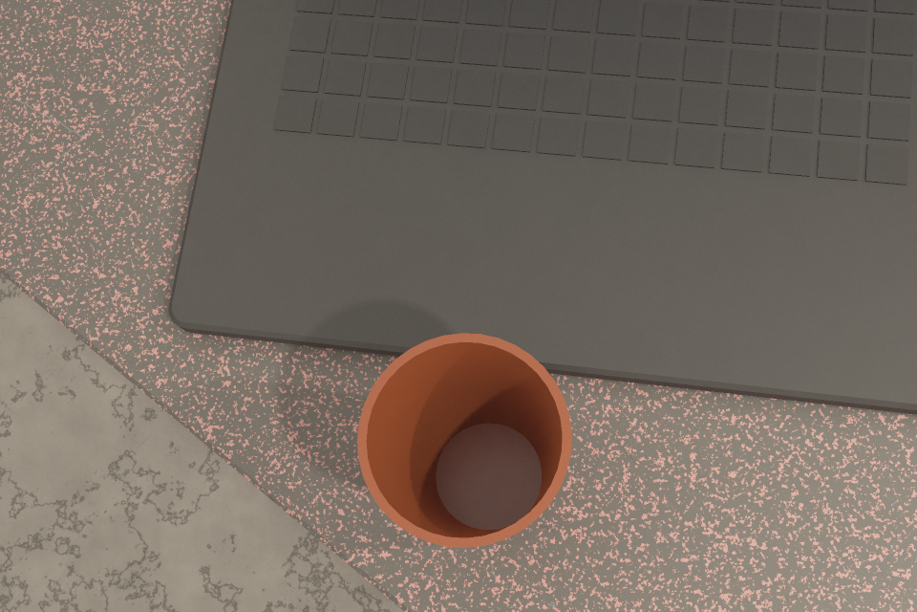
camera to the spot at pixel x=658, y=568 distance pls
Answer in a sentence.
I'd say 18.1 in.
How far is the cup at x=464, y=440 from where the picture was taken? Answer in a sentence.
It's roughly 18.7 in from the lens.
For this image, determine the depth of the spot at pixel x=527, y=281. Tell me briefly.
19.0 in or so.
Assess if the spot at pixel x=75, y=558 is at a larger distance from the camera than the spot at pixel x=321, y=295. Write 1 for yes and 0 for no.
1
